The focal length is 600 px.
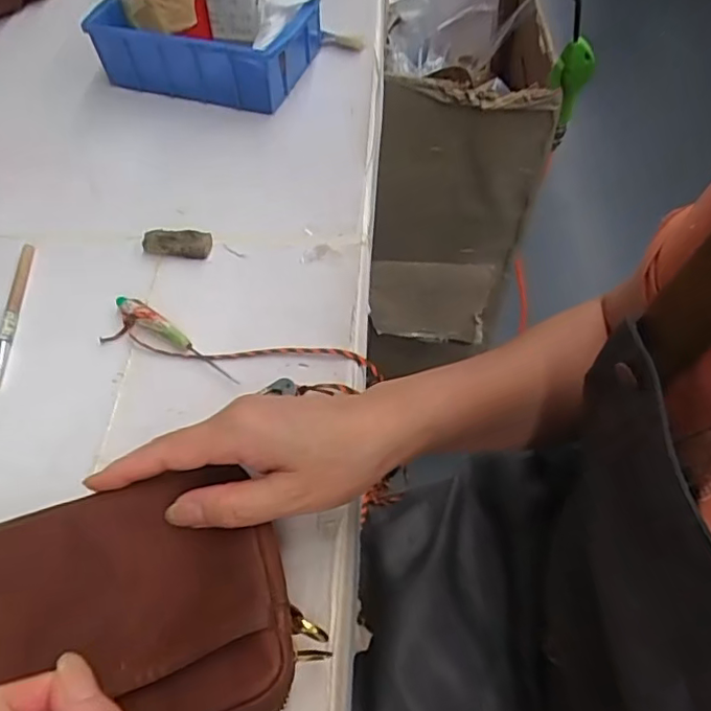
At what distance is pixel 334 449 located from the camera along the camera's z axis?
290mm

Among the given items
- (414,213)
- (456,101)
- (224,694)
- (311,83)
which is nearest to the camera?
(224,694)

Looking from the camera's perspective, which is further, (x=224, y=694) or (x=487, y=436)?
(x=487, y=436)

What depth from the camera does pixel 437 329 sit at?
1039 millimetres

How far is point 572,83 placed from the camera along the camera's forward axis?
705mm

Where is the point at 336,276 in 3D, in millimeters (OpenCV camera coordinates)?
(-15, -59, 452)

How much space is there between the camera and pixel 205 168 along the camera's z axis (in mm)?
531

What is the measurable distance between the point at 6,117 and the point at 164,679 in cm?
59.1

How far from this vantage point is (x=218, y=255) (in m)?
0.47

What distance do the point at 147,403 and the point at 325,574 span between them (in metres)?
0.16

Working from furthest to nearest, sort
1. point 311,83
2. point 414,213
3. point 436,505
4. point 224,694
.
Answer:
point 414,213 > point 311,83 > point 436,505 > point 224,694

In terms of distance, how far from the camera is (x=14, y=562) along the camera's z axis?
27.7cm

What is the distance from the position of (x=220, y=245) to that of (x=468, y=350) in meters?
0.72

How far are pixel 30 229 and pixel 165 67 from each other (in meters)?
0.20

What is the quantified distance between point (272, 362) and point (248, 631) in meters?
0.19

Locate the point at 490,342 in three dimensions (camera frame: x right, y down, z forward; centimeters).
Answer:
(24.9, -2.4, 110.2)

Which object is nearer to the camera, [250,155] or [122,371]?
[122,371]

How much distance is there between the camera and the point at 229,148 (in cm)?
54.5

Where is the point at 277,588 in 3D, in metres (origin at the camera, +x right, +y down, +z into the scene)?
(-0.036, 0.107, 0.275)

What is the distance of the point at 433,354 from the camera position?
110.9 cm

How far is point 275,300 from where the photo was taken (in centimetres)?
45.1

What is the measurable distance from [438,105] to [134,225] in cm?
42.0

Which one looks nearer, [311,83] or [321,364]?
[321,364]
